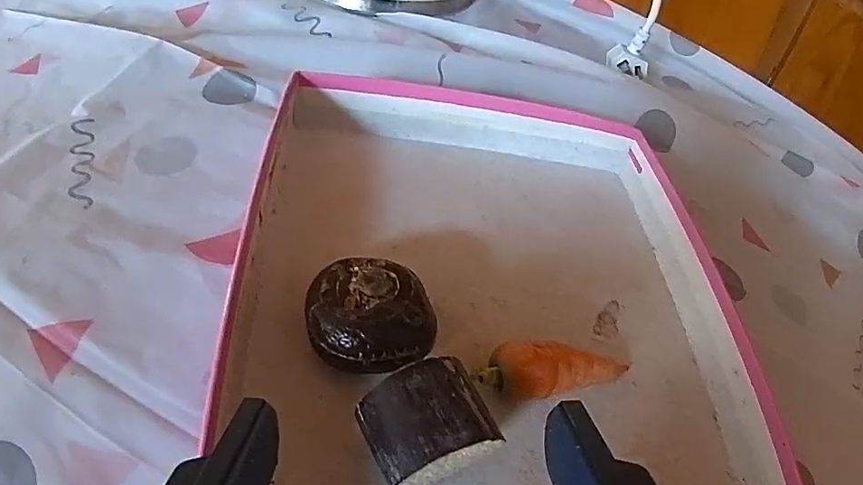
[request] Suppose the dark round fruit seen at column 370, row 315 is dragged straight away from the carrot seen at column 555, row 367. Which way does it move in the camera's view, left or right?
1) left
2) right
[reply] 1
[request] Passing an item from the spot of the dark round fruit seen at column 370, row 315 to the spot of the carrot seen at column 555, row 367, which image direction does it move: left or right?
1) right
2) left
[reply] 1
